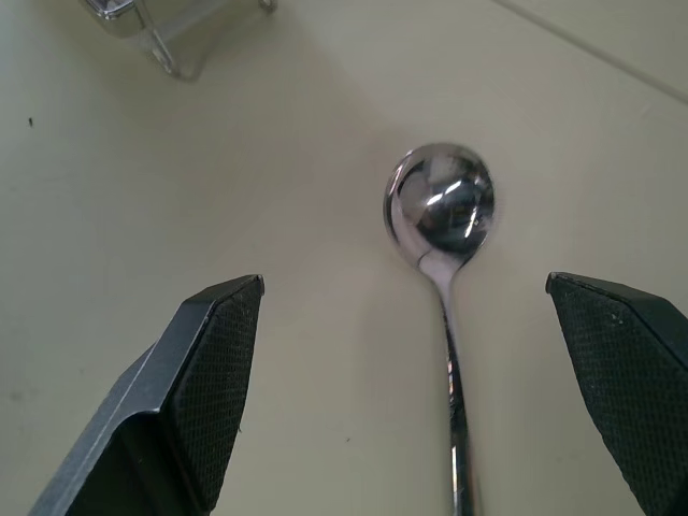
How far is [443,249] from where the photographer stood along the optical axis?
14.6 centimetres

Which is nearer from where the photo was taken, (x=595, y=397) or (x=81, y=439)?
(x=81, y=439)

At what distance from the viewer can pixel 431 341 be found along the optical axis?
5.40 inches

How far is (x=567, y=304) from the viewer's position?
0.095 metres

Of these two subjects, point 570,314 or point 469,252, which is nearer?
point 570,314

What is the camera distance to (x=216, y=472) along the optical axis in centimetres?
6.9

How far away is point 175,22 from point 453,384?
177 mm

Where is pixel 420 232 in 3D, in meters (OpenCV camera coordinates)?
(0.029, -0.009, 0.148)

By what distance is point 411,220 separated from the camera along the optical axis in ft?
0.489

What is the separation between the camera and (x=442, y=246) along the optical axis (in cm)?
14.7

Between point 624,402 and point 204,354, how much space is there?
0.072m

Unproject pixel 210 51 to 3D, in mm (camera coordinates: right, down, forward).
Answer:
(-58, -94, 191)

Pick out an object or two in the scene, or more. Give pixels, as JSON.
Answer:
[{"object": "metal spoon", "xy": [443, 226]}]

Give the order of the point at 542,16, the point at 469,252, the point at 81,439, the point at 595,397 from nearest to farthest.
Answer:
the point at 81,439 < the point at 595,397 < the point at 469,252 < the point at 542,16

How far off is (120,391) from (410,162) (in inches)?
4.96

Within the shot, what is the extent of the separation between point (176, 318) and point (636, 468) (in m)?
0.081

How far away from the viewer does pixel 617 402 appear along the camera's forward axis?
7.5 centimetres

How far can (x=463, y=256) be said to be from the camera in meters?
0.146
